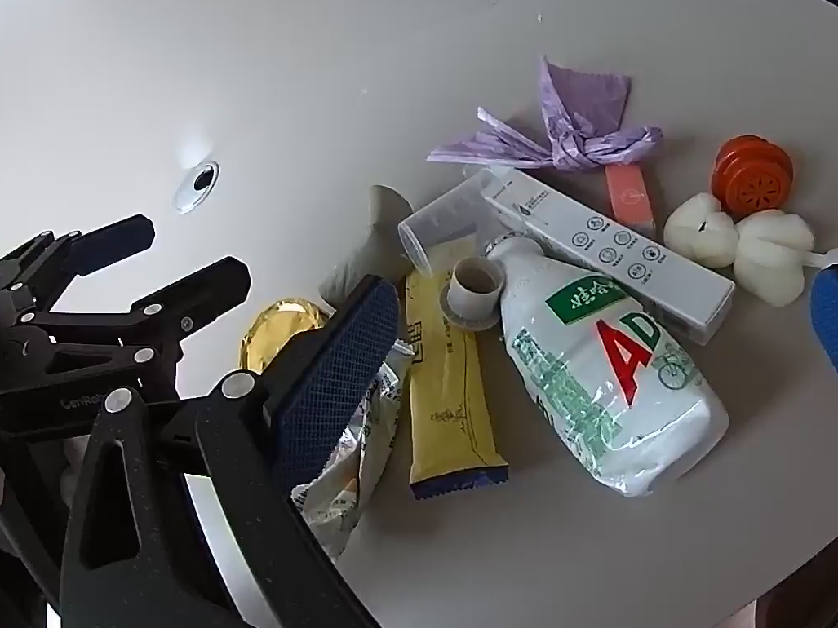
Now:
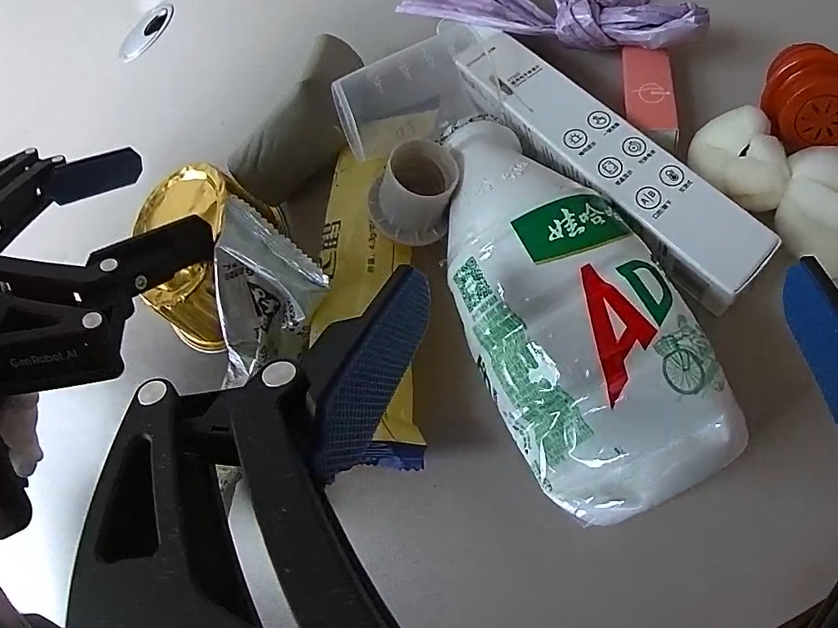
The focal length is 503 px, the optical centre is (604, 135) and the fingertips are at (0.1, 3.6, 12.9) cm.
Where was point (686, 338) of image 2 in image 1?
[673, 356]
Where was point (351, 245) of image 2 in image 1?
[432, 337]
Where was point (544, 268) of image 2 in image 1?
[571, 327]
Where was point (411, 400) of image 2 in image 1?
[491, 436]
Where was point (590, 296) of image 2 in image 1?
[605, 339]
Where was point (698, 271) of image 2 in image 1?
[680, 316]
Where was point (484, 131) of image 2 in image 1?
[515, 244]
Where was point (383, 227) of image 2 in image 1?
[454, 321]
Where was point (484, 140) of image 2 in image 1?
[517, 250]
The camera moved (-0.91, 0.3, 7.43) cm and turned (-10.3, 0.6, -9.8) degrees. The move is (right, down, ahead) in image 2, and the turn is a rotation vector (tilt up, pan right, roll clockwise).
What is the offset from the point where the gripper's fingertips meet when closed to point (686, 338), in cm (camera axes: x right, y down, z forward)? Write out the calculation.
Same point in image 1: (673, 356)
Lens distortion: too large to triangulate
Estimated depth ≈ 12.5 cm
Right of the camera ≈ 2.2 cm
Down from the camera ≈ 5.4 cm
Offset = (right, down, depth) - fingertips = (2.2, 5.4, 12.5) - (0.1, 3.6, 12.9) = (2.1, 1.8, -0.4) cm
Between the fingers? maybe
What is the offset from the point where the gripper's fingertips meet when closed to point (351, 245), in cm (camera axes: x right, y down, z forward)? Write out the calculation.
Same point in image 1: (432, 337)
Lens distortion: large, but it mostly cancels out here
With the camera's turn undone = (432, 337) rotated by (10.3, -0.6, 9.8) degrees = (411, 209)
Parallax in x = 411 - 351 = 60 px
Pixels from centre = 411 - 604 = -193 px
Depth = (focal length · move right - pixels from centre · move ahead) / parallax = (503 · (-0.91) - (-193) · 7.43) / 60 = (-457.73 - (-1433.99)) / 60 = 976.26 / 60 = 16.3 cm
Right of the camera ≈ -9.3 cm
Down from the camera ≈ 4.0 cm
Offset = (right, down, depth) - fingertips = (-9.3, 4.0, 16.3) - (0.1, 3.6, 12.9) = (-9.4, 0.4, 3.4) cm
Between the fingers? no
